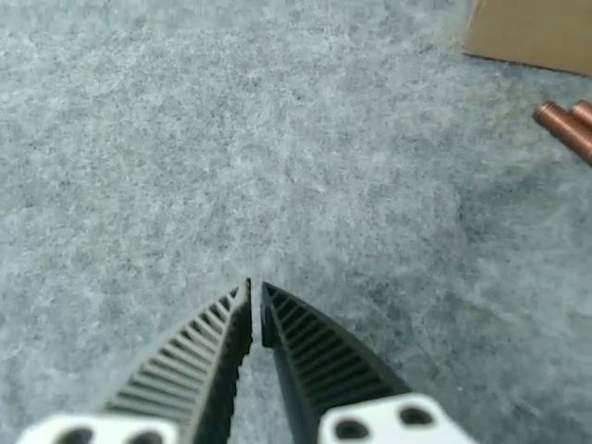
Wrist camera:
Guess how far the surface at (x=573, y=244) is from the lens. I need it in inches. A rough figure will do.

6 in.

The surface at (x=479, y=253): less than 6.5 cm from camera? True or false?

False.

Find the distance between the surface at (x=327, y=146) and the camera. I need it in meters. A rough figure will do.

0.18 m.

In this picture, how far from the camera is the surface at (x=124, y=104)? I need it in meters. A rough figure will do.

0.20 m.

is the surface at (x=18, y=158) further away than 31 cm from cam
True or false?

False.

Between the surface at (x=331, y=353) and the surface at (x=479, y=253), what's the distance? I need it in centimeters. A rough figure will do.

9 cm.

